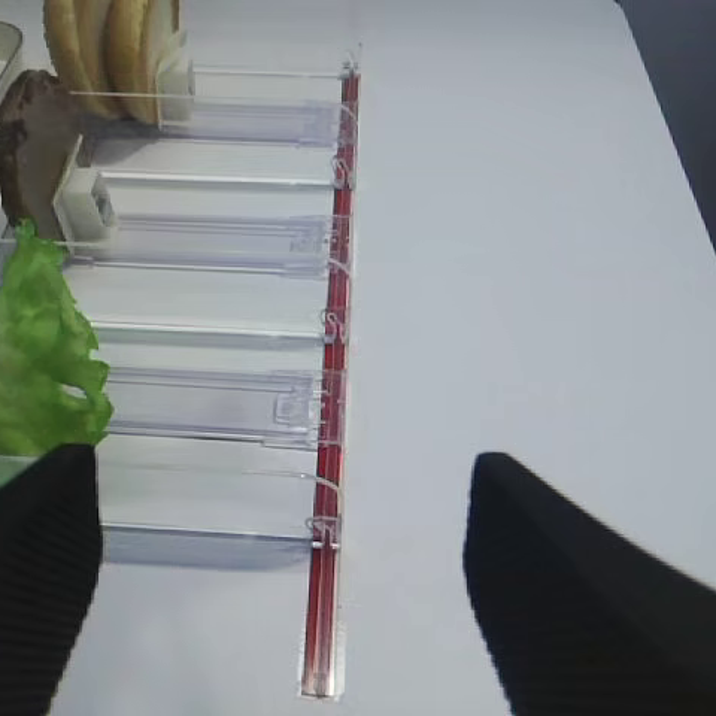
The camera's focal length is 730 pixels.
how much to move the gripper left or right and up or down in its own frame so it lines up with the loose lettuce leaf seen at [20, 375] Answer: left 10.4 cm; down 5.0 cm
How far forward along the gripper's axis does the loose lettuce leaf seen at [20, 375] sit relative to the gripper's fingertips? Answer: roughly 15.4 cm
